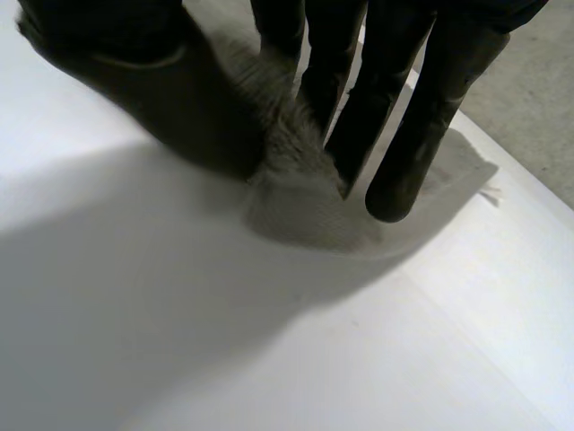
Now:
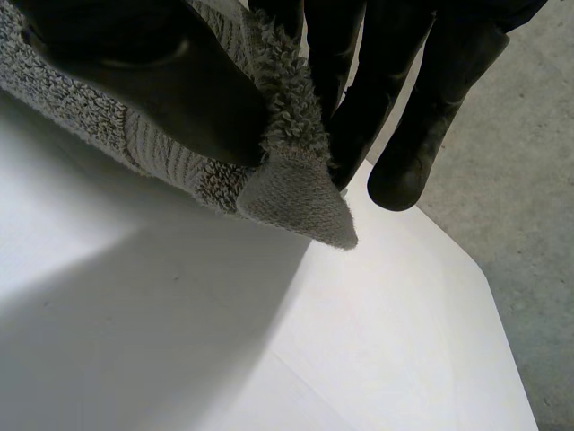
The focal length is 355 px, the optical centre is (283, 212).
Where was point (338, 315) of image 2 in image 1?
[551, 338]
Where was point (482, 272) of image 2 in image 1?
out of view
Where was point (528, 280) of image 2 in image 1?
out of view
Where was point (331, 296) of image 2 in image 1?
[536, 313]
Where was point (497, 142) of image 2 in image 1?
out of view
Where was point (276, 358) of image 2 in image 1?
[512, 387]
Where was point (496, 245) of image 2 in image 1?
out of view
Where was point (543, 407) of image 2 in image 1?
out of view
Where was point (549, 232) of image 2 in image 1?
out of view
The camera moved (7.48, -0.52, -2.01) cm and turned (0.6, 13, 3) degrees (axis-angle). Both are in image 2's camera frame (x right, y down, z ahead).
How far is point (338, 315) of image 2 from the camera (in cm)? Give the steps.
Same point in image 1: (551, 338)
Lens distortion: small
With the camera's turn undone = (551, 338) rotated by (-0.6, -13, -3) degrees = (447, 315)
Parallax in x = 447 - 338 = 109 px
Pixels from centre = 447 - 283 = 164 px
Depth = (focal length * move right - pixels from centre * move ahead) / parallax = (355 * 7.48 - 164 * (-2.01)) / 109 = (2655.4 - (-329.64)) / 109 = 2985.04 / 109 = 27.4 cm
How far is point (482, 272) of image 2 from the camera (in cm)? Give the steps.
Same point in image 1: out of view, so can't triangulate
Depth by eye ~ 64.6 cm
